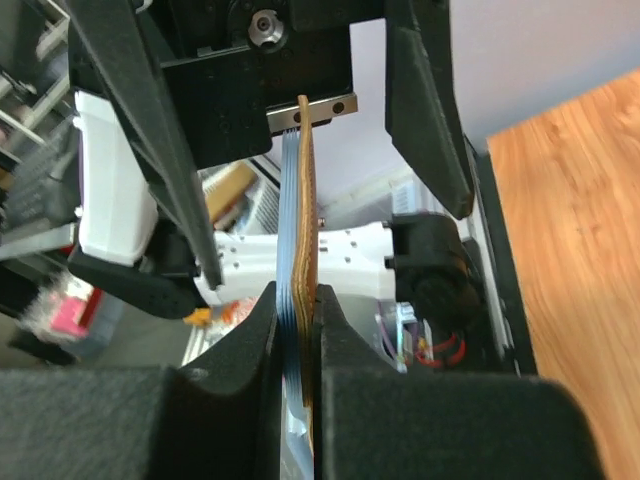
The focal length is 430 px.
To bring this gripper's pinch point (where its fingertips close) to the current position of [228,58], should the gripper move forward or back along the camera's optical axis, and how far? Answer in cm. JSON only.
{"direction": "forward", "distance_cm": 2.2}

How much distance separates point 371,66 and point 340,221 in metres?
0.257

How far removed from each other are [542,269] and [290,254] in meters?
0.420

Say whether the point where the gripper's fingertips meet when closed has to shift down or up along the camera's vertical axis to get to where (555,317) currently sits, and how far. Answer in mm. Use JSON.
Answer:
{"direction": "down", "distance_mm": 58}

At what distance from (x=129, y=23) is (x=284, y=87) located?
75 mm

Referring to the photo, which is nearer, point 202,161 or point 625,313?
point 202,161

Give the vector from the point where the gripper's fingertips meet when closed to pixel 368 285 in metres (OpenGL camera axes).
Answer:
(0.051, -0.024, -0.258)

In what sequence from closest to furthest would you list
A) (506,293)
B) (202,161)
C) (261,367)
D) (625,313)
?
(261,367), (202,161), (625,313), (506,293)

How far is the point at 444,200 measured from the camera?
0.528 feet

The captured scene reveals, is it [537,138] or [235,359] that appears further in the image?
[537,138]

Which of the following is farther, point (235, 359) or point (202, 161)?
point (202, 161)

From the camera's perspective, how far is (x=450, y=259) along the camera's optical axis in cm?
38.5

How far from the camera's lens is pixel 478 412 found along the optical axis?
1.26 inches

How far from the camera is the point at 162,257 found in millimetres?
415

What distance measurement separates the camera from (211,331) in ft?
2.603

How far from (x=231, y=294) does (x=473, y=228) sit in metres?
0.318

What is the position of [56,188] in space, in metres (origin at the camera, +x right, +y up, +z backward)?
(-0.296, 0.058, -0.480)

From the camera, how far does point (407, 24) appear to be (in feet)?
0.509

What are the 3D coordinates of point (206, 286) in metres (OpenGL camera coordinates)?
(-0.111, -0.045, -0.420)

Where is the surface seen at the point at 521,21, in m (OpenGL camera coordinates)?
(0.253, 0.275, -0.534)

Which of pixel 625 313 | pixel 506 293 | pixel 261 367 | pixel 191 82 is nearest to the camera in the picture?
pixel 261 367

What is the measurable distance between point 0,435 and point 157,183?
165 mm

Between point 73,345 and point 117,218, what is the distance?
137.85 inches

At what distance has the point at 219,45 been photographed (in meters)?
0.174

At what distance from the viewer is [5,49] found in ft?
1.841

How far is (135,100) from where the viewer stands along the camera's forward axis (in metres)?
0.139

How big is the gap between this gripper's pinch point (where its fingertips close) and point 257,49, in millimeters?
106
